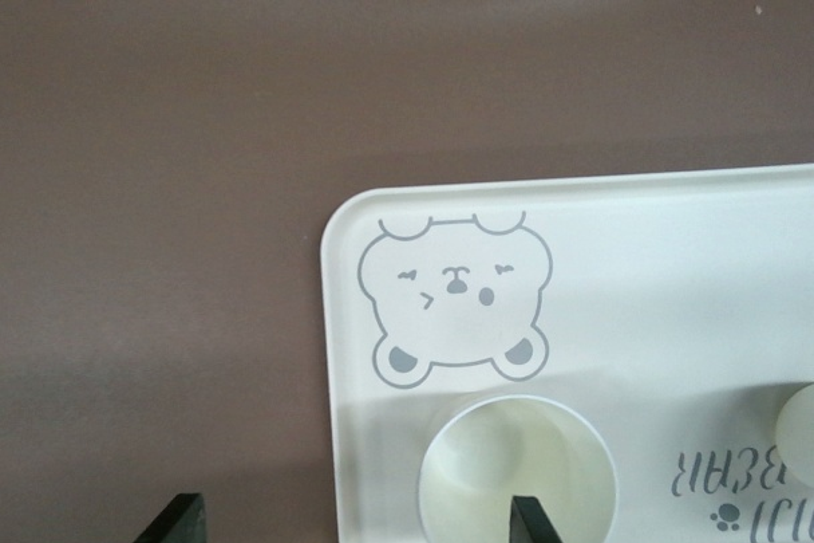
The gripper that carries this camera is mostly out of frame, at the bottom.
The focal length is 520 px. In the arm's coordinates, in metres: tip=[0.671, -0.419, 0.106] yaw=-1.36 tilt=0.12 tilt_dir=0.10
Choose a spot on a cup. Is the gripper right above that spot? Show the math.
Cup: at (506, 448)
Where the gripper would land: (368, 451)
Error right in the image ≈ 0.074 m
Error up in the image ≈ 0.000 m
Image right, in the arm's axes = (cos(yaw), sin(yaw)) = (cos(-1.36), sin(-1.36)) = (0.209, -0.978)
Image up, in the arm's axes = (-sin(yaw), cos(yaw)) = (0.978, 0.209)
Move = error right × image right + error up × image up = 0.074 × (0.209, -0.978) + 0.000 × (0.978, 0.209) = (0.015, -0.072) m
New position = tip + move = (0.671, -0.419) + (0.015, -0.072) = (0.686, -0.491) m
Length of the move = √(0.015² + (-0.072)²) = 0.074 m
Lined up (within 0.02 m)? 0.074 ≥ 0.02, so no
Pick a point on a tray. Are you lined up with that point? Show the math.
Tray: at (643, 300)
Where the gripper would land: (368, 451)
Error right in the image ≈ 0.150 m
Error up in the image ≈ 0.077 m
Image right, in the arm's axes = (cos(yaw), sin(yaw)) = (cos(-1.36), sin(-1.36)) = (0.209, -0.978)
Image up, in the arm's axes = (-sin(yaw), cos(yaw)) = (0.978, 0.209)
Move = error right × image right + error up × image up = 0.150 × (0.209, -0.978) + 0.077 × (0.978, 0.209) = (0.107, -0.131) m
New position = tip + move = (0.671, -0.419) + (0.107, -0.131) = (0.778, -0.550) m
Length of the move = √(0.107² + (-0.131)²) = 0.169 m
Lined up (within 0.02 m)? 0.169 ≥ 0.02, so no
